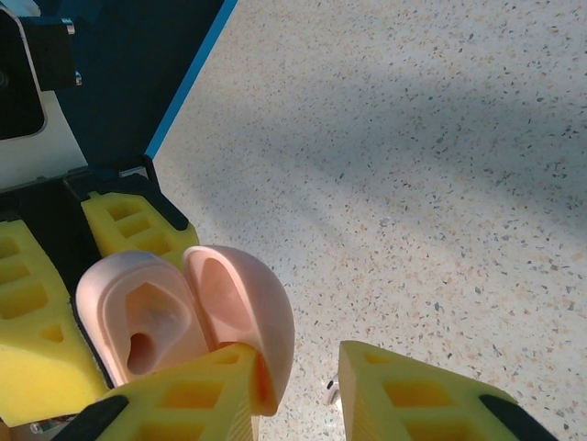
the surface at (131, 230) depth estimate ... 11.9 centimeters.
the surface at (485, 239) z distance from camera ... 21.9 centimeters.
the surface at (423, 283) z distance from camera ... 23.6 centimeters.
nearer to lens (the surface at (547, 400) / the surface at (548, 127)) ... The surface at (547, 400).
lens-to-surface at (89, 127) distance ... 60.7 centimeters.
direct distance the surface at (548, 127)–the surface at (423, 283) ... 12.1 centimeters.
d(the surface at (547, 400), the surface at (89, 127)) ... 68.9 centimeters.
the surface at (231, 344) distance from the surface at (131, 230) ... 5.6 centimeters.
